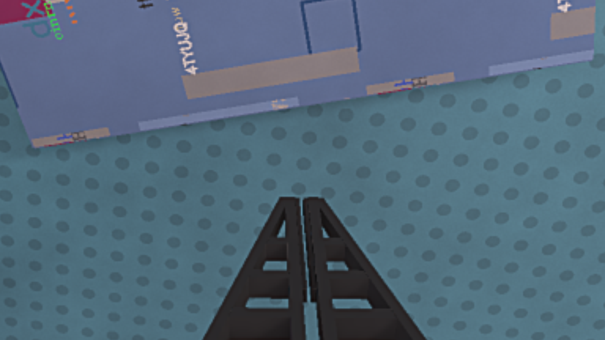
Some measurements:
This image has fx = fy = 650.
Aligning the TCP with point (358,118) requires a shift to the right.
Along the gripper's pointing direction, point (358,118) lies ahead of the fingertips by one hundred five millimetres.
